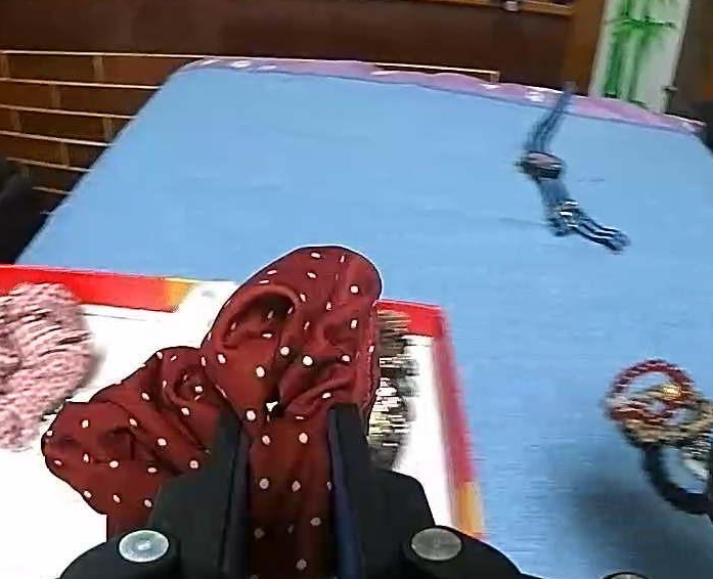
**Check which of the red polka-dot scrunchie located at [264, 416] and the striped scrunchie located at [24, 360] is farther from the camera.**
striped scrunchie

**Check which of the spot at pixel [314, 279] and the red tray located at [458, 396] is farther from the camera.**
red tray located at [458, 396]

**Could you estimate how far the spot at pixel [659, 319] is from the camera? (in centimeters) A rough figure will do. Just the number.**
40

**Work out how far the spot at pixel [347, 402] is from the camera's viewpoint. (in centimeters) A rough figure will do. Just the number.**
12

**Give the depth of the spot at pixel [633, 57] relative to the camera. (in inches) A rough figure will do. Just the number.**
38

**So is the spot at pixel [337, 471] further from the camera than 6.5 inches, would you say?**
No

